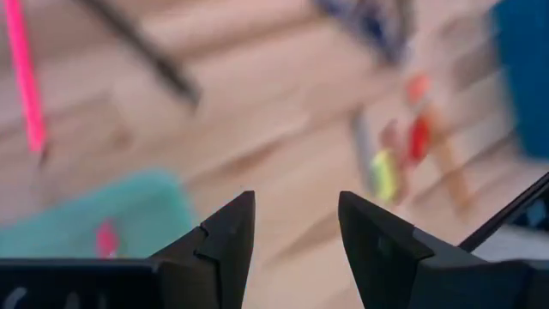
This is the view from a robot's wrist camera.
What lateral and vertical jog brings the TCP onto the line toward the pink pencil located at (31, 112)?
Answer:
0.188 meters to the left and 0.018 meters up in the end effector's frame.
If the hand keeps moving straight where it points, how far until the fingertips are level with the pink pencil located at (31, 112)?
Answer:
Something like 0.102 meters.
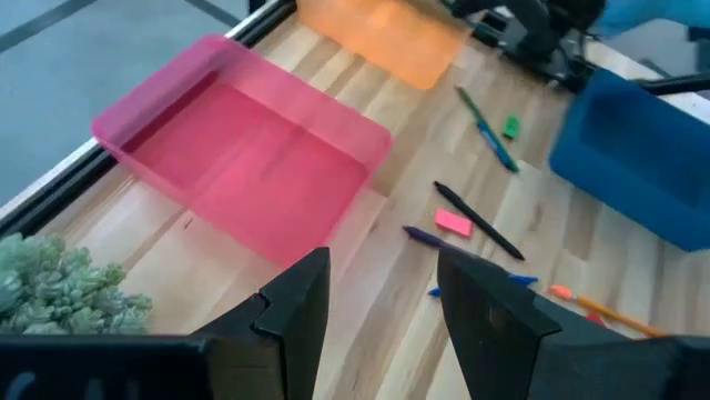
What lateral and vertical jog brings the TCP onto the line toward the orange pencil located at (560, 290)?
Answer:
0.234 meters to the right and 0.190 meters down in the end effector's frame.
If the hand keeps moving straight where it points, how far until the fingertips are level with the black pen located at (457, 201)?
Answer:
Something like 0.338 meters.
